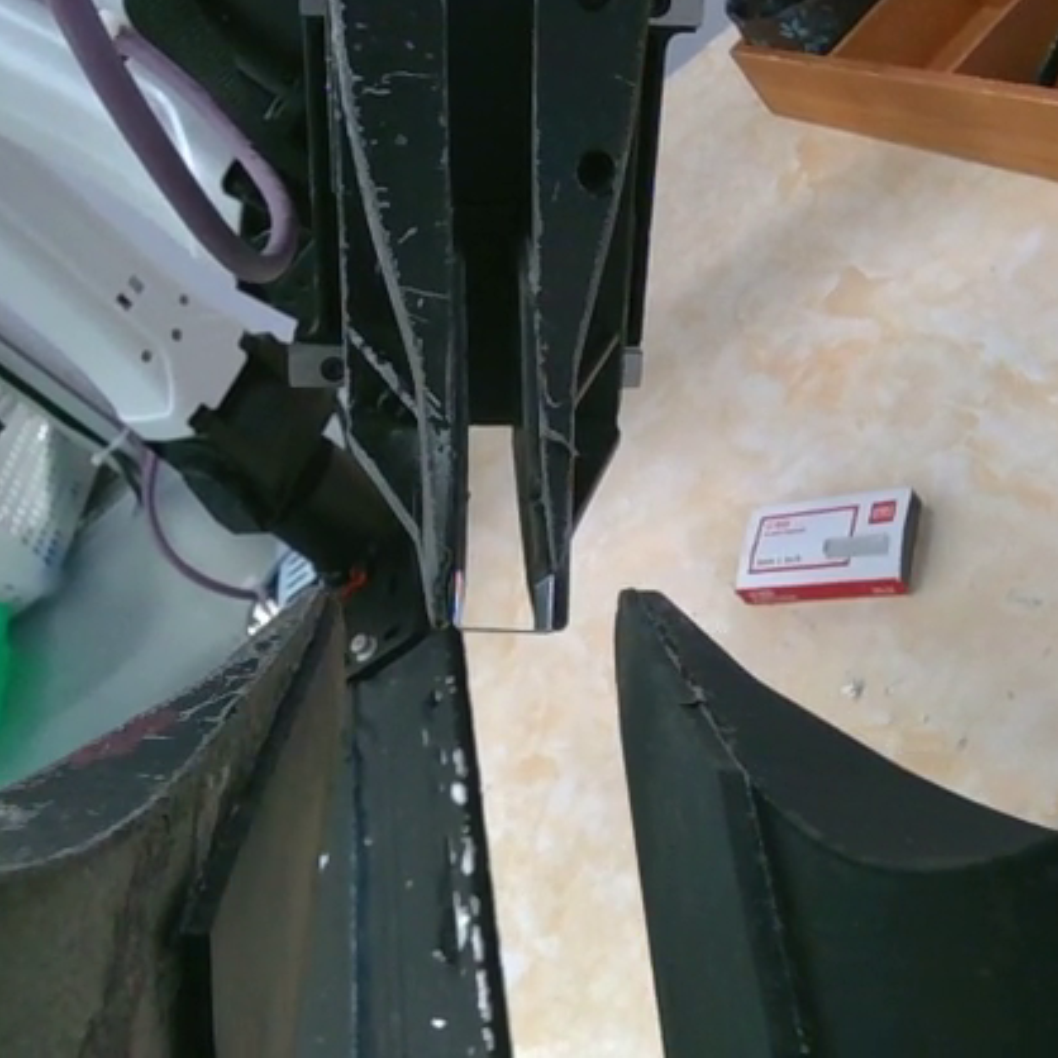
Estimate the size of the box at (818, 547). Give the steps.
Real size ≈ 6.8 cm
Edges: (742, 554), (914, 540)
Size in the image = √((914 - 742)² + (554 - 540)²) = 173 px
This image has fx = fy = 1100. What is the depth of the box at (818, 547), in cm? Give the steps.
Distance = focal length × real size / size in the image = 1100 × 6.8 / 173 = 43.2 cm
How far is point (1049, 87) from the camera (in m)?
0.459
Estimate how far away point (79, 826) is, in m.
0.071
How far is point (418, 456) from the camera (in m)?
0.197
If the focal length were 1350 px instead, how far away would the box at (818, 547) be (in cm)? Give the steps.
Distance = focal length × real size / size in the image = 1350 × 6.8 / 173 = 53.1 cm
